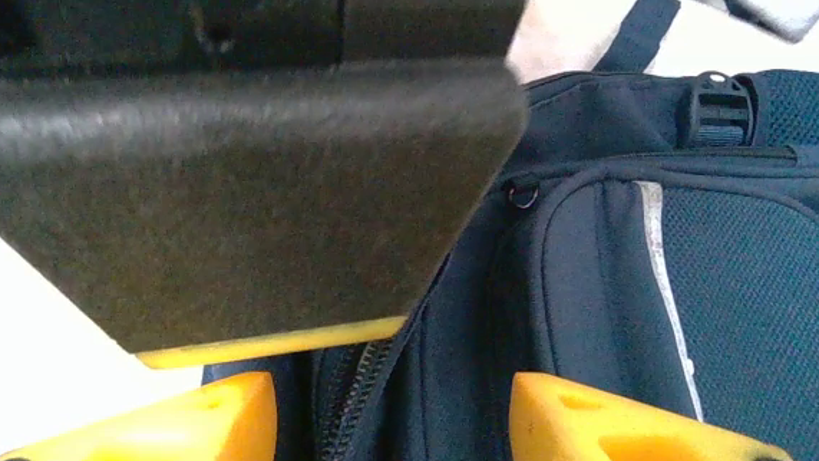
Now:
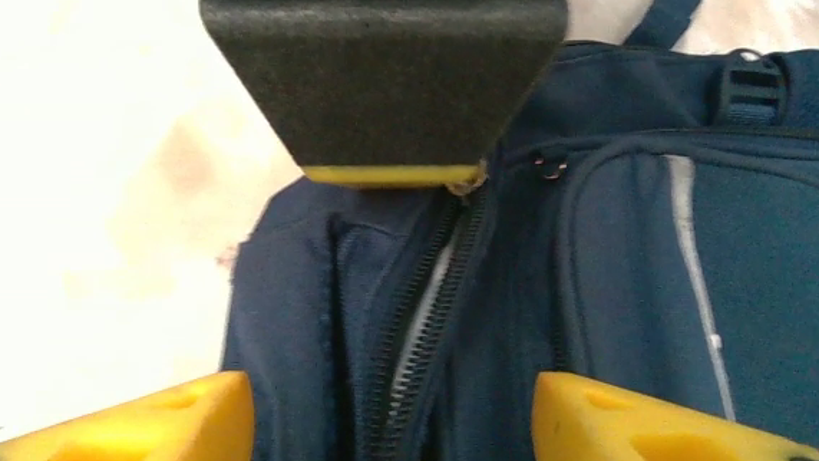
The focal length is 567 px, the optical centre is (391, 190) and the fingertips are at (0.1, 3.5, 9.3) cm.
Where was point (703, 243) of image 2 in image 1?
[674, 267]
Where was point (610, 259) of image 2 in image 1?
[582, 287]
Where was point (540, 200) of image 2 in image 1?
[512, 227]
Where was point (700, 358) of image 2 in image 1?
[674, 384]
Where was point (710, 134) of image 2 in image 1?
[679, 157]
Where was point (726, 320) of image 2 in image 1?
[699, 345]
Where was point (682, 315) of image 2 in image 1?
[655, 341]
